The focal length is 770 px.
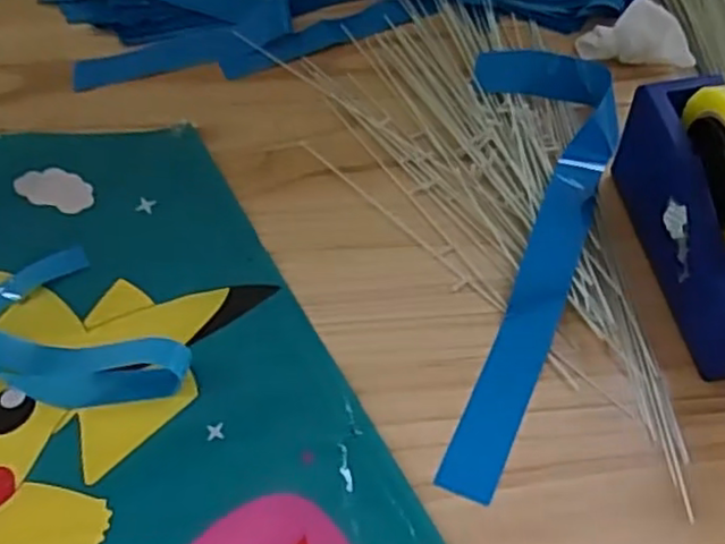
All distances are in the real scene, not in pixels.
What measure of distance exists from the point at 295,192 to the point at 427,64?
0.602 ft

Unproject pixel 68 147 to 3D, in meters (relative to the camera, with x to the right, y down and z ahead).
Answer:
(-0.254, -0.108, 0.690)

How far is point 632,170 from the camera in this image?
57.3cm

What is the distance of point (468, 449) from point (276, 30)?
0.463m

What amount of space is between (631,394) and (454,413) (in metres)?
0.119

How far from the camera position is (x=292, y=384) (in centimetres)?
53.1

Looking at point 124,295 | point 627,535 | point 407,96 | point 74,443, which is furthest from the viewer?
point 407,96

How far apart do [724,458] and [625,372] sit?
8.2cm

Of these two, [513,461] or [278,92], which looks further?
[278,92]

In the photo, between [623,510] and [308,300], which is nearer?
[623,510]

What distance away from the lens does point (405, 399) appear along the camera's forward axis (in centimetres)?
52.0

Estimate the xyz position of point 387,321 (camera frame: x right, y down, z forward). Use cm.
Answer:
(1.9, 3.6, 55.8)

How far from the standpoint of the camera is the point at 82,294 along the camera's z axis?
0.597 meters

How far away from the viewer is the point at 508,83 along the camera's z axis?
668 millimetres

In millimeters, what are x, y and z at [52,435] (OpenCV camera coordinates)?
(-206, 110, 529)

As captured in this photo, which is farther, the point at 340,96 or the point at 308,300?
the point at 340,96

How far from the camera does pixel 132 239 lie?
0.625m

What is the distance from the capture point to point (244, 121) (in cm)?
68.8

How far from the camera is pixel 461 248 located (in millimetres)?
589

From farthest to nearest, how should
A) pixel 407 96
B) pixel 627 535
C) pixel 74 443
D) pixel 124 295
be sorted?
pixel 407 96, pixel 124 295, pixel 74 443, pixel 627 535

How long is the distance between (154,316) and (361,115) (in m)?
0.254

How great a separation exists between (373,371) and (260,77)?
0.330 metres

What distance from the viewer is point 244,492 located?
1.617 feet
